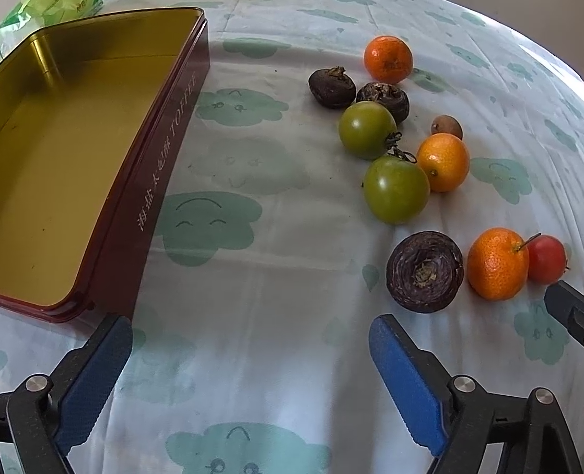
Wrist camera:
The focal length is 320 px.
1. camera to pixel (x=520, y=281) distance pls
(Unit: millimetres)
140 mm
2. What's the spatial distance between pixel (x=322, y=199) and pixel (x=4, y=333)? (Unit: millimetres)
195 mm
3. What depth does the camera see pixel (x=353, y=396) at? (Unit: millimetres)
130 mm
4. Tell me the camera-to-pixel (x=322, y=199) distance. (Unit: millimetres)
179 mm
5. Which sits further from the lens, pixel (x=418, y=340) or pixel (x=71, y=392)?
pixel (x=418, y=340)
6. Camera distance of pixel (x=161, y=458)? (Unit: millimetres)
106 mm
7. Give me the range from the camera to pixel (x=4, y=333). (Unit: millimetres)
114 mm
